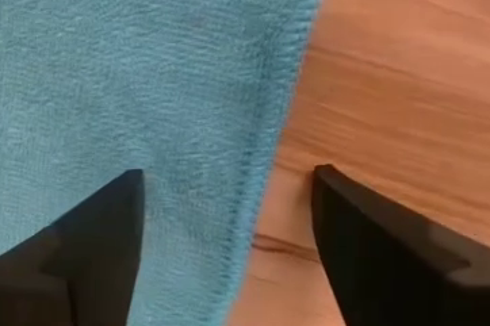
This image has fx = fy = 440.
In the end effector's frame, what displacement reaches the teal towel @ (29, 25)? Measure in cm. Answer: 5.2 to the left / 3.7 up / 1.7 forward
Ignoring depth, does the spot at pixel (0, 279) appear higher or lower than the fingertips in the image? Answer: lower
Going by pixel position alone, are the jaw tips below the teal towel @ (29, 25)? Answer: yes
